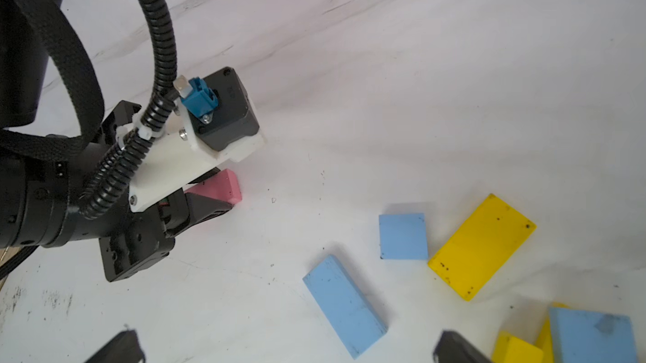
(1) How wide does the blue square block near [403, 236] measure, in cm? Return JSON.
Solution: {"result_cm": 3.0}
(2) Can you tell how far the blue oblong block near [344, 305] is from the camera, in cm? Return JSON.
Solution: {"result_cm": 21.5}
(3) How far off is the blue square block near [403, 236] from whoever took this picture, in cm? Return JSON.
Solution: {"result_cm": 21.3}
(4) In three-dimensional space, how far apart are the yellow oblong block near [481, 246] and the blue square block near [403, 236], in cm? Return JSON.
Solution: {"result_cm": 4.6}
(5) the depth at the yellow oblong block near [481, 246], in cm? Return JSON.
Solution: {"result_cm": 19.3}
